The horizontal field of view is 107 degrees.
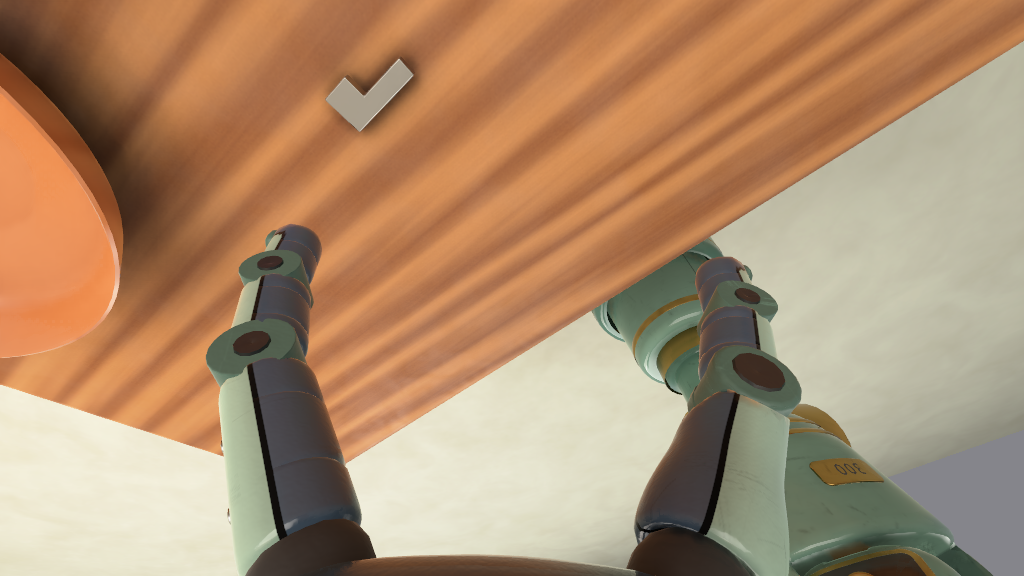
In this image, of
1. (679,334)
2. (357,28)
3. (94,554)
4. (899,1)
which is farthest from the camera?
(94,554)

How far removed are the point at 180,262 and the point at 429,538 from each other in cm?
306.9

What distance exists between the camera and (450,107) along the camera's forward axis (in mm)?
257

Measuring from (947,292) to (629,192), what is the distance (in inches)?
89.69

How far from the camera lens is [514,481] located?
236.0 cm

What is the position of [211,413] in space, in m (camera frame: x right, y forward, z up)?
(-0.329, 0.423, -0.137)

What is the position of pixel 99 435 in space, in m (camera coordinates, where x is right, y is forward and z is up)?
(-1.791, 1.681, -0.641)

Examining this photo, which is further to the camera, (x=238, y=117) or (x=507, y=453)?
(x=507, y=453)

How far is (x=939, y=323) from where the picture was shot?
5.988 ft

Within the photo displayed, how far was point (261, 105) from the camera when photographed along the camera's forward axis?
0.802 ft

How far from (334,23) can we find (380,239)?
0.474 ft

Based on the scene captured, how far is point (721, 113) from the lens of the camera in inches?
10.97

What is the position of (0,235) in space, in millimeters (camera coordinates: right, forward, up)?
(-356, 269, 37)

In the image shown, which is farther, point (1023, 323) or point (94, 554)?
point (94, 554)

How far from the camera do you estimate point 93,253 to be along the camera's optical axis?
27.3cm

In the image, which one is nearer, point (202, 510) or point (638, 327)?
point (638, 327)

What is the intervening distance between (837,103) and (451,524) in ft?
9.92

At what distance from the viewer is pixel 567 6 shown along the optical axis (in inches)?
9.04

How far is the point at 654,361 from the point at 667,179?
33.6cm

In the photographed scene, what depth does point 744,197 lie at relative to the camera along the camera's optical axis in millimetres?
325

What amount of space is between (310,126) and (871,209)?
1.80 meters

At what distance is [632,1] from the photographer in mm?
231

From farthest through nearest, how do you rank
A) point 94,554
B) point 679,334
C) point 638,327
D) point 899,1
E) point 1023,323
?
point 94,554, point 1023,323, point 638,327, point 679,334, point 899,1
